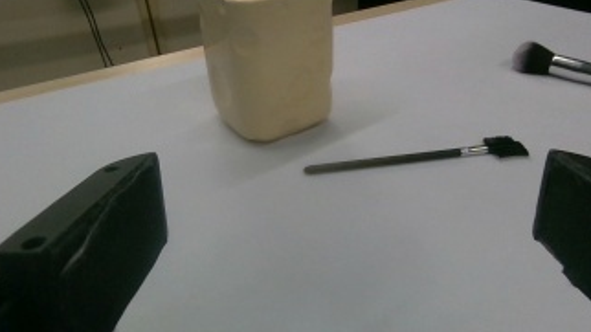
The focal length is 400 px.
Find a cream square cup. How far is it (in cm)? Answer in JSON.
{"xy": [265, 10], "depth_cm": 24.8}
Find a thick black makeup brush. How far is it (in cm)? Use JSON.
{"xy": [535, 59], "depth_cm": 39.6}
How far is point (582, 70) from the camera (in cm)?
37.9
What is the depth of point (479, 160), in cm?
28.4
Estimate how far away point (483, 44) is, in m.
0.477
